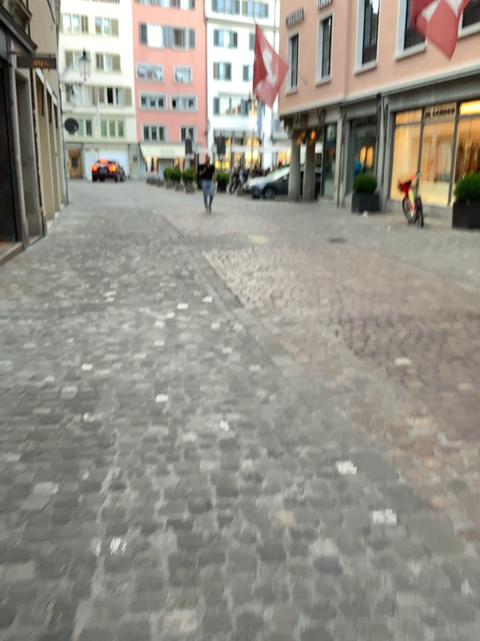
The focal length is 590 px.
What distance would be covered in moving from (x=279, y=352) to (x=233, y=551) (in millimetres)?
2316

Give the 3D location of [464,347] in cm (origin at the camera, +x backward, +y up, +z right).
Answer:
(-430, -20, 164)

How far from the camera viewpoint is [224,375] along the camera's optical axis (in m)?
3.80

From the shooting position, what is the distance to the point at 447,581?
1942 millimetres

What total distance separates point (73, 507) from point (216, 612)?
790 mm

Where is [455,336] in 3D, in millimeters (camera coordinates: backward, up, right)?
(-4586, -126, 1682)

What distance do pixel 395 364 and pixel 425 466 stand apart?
143 centimetres

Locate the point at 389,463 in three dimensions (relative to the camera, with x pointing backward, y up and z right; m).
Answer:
(-2.70, -0.65, 0.68)

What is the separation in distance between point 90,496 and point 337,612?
3.55 feet

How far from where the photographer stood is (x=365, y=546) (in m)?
2.12

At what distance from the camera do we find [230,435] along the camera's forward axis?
116 inches

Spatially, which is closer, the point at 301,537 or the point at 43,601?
the point at 43,601

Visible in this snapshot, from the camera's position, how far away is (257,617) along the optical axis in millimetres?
1754

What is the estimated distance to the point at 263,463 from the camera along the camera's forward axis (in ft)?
8.82

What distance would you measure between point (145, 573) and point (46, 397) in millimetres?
1683

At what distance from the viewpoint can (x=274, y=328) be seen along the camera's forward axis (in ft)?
16.1

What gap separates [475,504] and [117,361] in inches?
96.4

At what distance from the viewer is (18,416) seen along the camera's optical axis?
310cm

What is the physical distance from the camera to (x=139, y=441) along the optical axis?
2.87 meters
